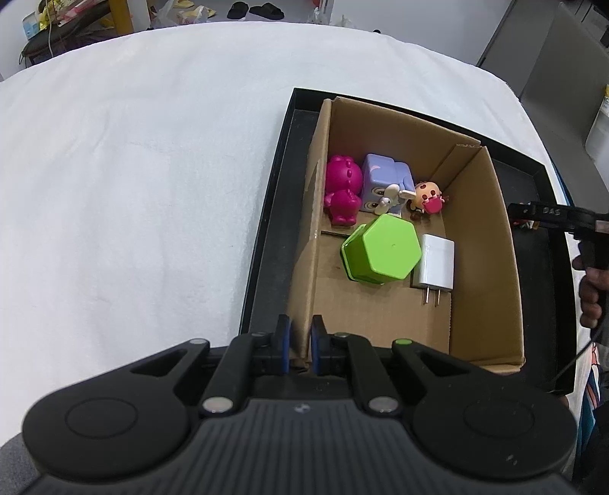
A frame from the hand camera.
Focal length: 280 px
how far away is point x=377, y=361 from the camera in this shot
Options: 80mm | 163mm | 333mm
80mm
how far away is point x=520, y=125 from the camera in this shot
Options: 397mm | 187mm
397mm
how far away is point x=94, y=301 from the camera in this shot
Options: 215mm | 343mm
215mm
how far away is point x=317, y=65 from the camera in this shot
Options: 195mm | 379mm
379mm
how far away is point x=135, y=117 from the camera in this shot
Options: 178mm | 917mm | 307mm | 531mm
307mm
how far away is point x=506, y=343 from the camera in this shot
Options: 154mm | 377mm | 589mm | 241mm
154mm
